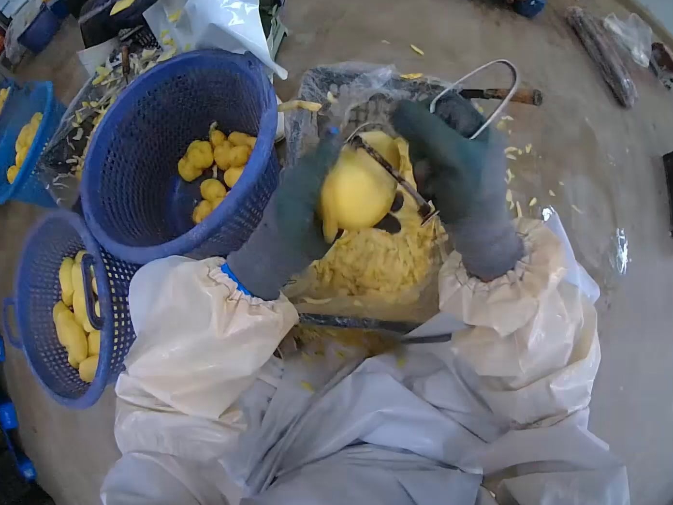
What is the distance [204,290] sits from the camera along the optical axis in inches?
8.67

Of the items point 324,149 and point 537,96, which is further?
point 537,96

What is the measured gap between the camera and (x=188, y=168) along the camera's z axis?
74.2 centimetres

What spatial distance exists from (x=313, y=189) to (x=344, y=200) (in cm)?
2.8

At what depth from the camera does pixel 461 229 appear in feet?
0.71

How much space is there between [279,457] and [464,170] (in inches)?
15.43

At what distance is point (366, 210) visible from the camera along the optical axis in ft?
0.79

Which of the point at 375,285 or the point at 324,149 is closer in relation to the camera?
the point at 324,149

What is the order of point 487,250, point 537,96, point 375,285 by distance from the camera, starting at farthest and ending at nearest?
point 375,285
point 537,96
point 487,250

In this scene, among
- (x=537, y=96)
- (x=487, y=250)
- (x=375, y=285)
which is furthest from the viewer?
(x=375, y=285)

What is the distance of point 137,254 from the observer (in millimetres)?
418

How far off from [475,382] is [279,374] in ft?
0.83

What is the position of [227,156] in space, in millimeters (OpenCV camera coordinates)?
(-287, -251, 715)

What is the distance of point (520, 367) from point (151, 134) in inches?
33.98

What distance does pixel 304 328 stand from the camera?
719mm

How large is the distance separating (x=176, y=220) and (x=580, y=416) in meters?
0.97

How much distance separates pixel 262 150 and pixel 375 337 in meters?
0.42

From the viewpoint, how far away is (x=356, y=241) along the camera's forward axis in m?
0.68

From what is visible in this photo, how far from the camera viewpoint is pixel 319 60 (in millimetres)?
837

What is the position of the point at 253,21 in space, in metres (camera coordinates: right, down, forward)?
(-0.138, -0.379, 0.364)

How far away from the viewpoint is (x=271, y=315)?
0.24m

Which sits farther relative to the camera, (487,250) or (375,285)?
(375,285)

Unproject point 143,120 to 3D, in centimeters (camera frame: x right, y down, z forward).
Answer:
(-47.7, -32.3, 56.6)
